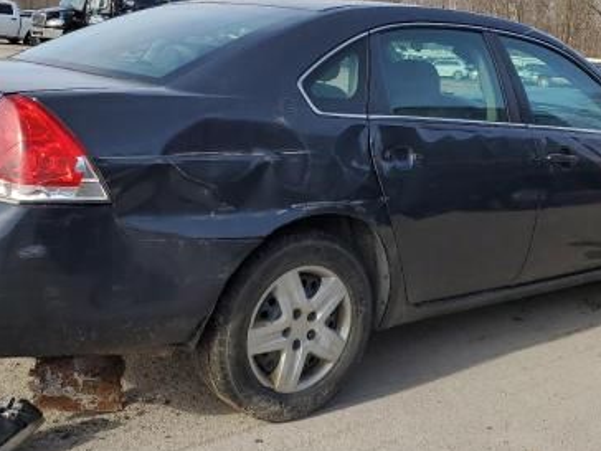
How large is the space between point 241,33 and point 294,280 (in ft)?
3.33

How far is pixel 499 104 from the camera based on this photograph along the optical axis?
4100 millimetres

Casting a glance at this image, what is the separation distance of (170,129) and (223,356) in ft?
2.78

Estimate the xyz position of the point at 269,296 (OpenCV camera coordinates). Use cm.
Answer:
(-12, 27, 330)

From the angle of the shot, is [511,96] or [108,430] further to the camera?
[511,96]

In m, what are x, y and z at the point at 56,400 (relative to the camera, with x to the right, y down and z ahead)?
(-0.93, 0.67, 3.35)

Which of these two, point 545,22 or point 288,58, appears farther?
point 545,22

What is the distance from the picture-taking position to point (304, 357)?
135 inches

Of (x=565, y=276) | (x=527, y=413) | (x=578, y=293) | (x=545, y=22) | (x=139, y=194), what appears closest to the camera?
(x=139, y=194)

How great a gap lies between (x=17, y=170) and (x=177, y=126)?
0.55m

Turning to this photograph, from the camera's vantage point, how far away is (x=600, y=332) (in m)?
4.73

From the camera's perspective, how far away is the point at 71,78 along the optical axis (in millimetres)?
3183

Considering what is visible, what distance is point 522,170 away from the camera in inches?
161

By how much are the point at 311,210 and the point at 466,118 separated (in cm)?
104

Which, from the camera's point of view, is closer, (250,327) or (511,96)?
(250,327)

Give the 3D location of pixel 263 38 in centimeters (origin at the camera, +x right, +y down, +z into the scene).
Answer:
(-15, -73, 340)

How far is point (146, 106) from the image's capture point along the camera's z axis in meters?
2.94

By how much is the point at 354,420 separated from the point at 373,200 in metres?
0.89

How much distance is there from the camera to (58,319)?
2.83m

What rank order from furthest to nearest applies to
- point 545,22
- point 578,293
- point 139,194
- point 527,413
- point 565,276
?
point 545,22 → point 578,293 → point 565,276 → point 527,413 → point 139,194

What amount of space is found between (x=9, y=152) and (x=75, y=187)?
229 mm

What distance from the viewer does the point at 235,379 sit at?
10.6 ft

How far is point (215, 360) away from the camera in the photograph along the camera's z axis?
320 cm
